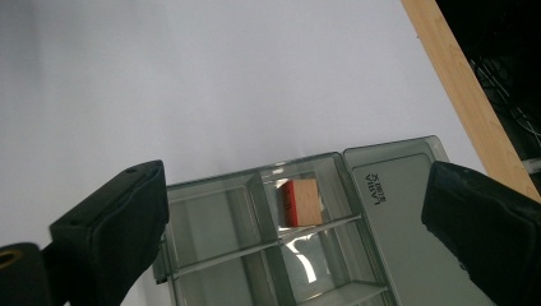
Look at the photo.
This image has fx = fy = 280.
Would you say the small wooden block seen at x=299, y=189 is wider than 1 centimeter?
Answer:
yes
